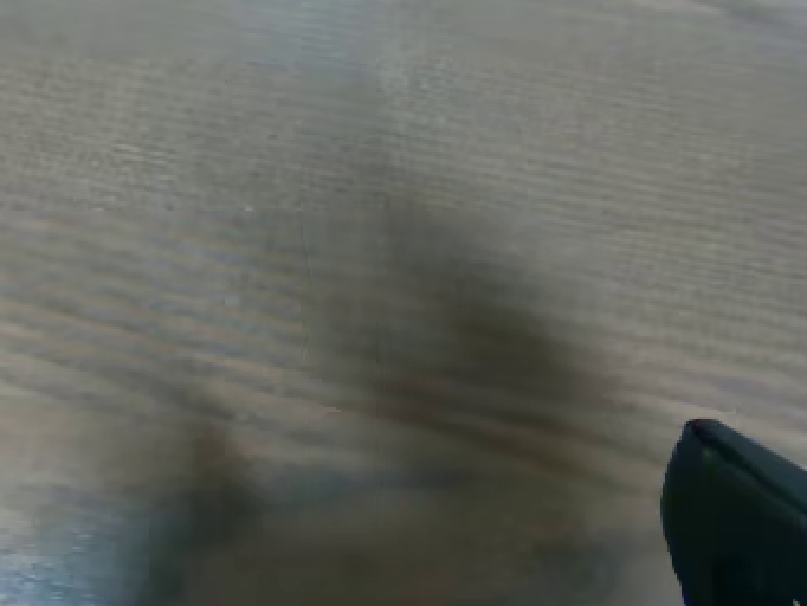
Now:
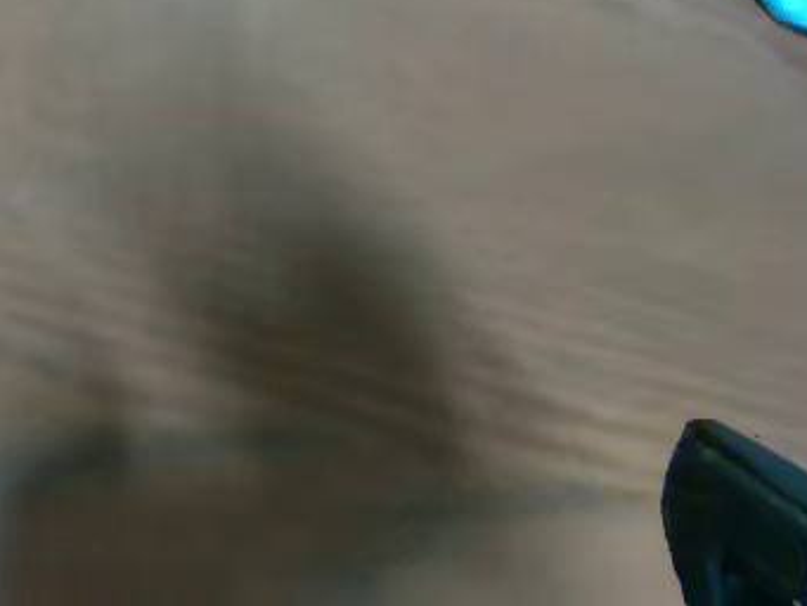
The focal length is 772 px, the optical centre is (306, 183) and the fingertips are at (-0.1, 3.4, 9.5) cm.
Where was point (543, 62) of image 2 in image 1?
[691, 84]
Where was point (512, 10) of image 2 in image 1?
[652, 36]
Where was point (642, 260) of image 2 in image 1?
out of view
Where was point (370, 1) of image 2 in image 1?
[502, 42]
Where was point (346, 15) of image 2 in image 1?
[479, 59]
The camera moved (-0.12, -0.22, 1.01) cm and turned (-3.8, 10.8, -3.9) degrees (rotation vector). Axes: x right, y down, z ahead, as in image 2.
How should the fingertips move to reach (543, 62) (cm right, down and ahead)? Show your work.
In image 1: (691, 84)
Lens distortion: small, but the parallax is too slight for a reliable depth
Depth by eye ≈ 27.8 cm
Right of the camera = (x − centre x) × depth / focal length = (543 − 306) × 27.8 / 772 = 8.5 cm
Down from the camera = (y − centre y) × depth / focal length = (62 − 183) × 27.8 / 772 = -4.4 cm
Offset = (right, down, depth) − fingertips = (8.5, -4.4, 27.8) − (-0.1, 3.4, 9.5) = (8.6, -7.8, 18.3) cm
Is that point where the fingertips would close? no
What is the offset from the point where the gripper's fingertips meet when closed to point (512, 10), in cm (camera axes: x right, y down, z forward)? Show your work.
In image 1: (652, 36)
Lens distortion: small, but the parallax is too slight for a reliable depth
Depth by eye ≈ 28.8 cm
Right of the camera = (x − centre x) × depth / focal length = (512 − 306) × 28.8 / 772 = 7.7 cm
Down from the camera = (y − centre y) × depth / focal length = (10 − 183) × 28.8 / 772 = -6.5 cm
Offset = (right, down, depth) − fingertips = (7.7, -6.5, 28.8) − (-0.1, 3.4, 9.5) = (7.8, -9.9, 19.3) cm
Is that point where the fingertips would close? no
